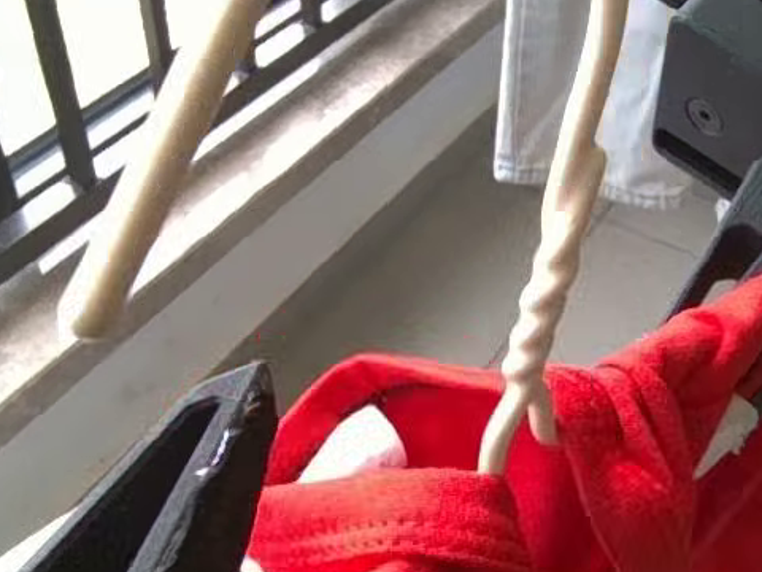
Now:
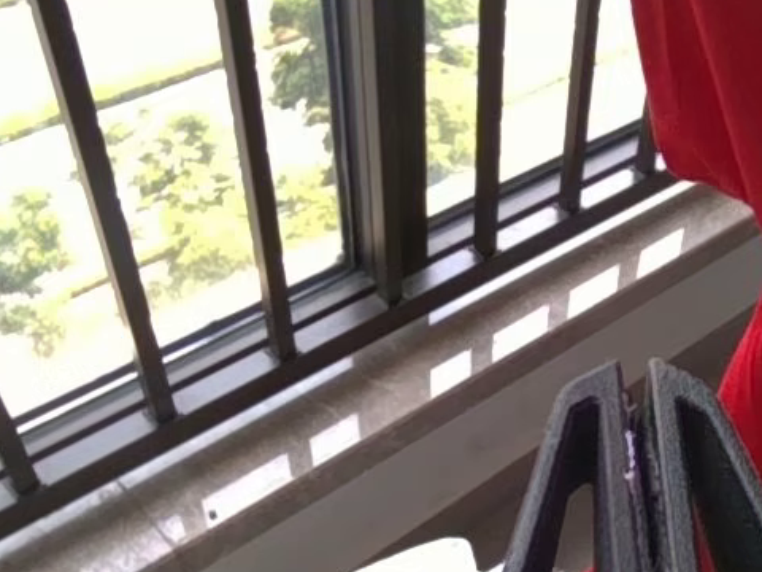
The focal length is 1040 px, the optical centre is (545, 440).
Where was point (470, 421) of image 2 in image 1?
[113, 370]
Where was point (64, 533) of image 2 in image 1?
out of view
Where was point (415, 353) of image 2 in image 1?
[29, 307]
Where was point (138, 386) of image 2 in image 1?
out of view
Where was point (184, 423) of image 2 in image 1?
out of view
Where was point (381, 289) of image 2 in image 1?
out of view
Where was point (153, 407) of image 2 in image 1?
out of view
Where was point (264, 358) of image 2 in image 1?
out of view
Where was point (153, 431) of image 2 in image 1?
out of view
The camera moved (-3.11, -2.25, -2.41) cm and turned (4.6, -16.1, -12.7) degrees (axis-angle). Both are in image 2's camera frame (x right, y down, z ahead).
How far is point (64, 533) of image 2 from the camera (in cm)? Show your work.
In image 1: out of view, so can't triangulate
Depth ≈ 88.6 cm
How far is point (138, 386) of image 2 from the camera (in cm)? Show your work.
In image 1: out of view, so can't triangulate
Depth ≈ 93.2 cm
